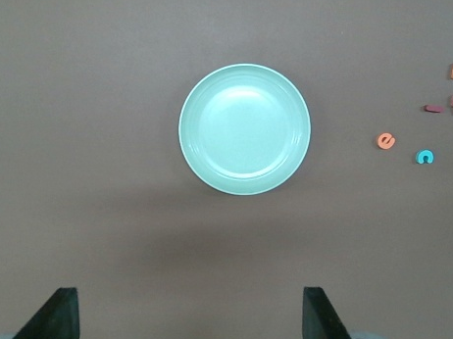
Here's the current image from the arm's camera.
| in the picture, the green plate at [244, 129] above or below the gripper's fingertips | Above. |
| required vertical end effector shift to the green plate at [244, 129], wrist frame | Up: 5.9 cm. |
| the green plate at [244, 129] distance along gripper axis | 43.3 cm. |
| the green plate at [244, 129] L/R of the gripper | Right. |
